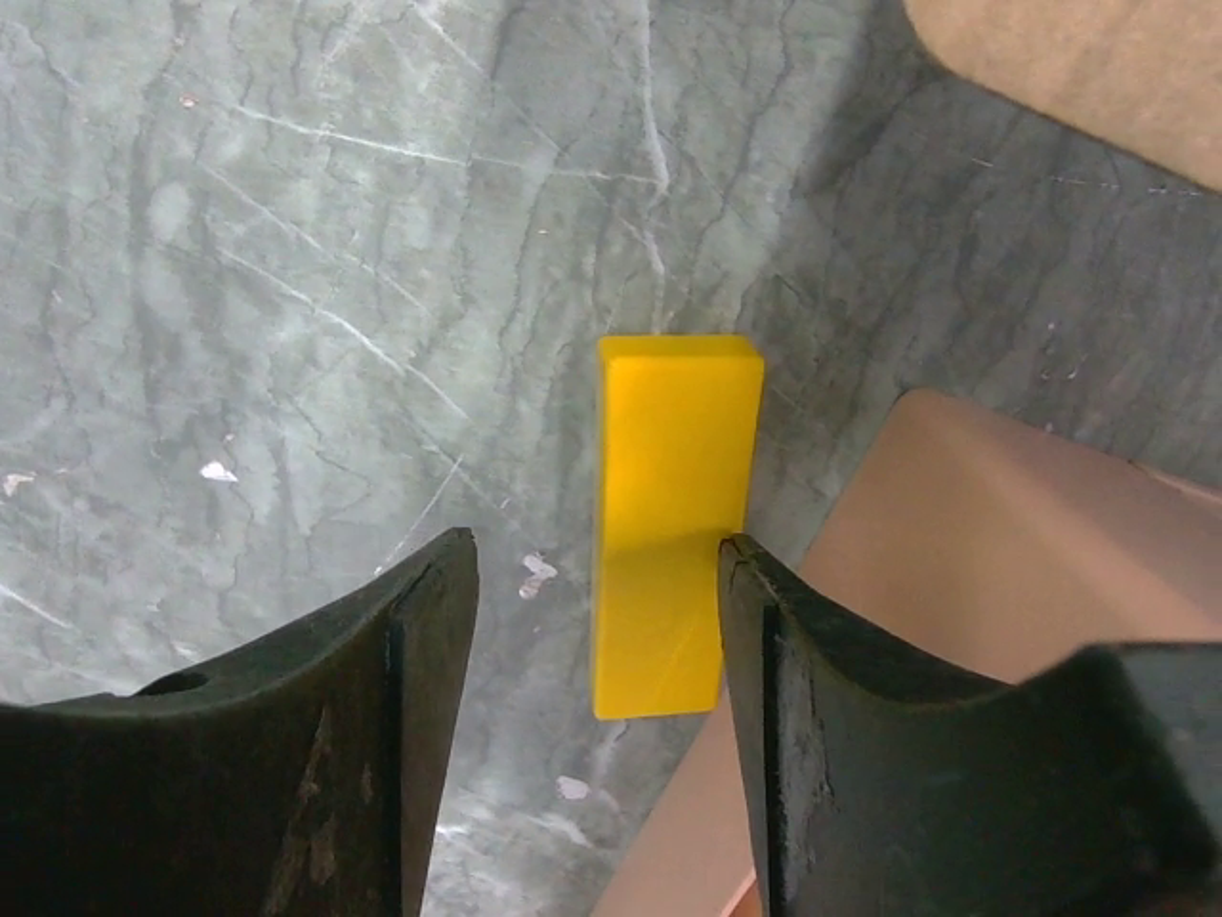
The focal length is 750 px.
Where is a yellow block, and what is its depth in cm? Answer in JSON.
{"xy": [680, 396], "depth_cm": 13.2}
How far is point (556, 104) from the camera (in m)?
0.121
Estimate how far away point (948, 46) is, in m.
0.124
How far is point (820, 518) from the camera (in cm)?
16.9
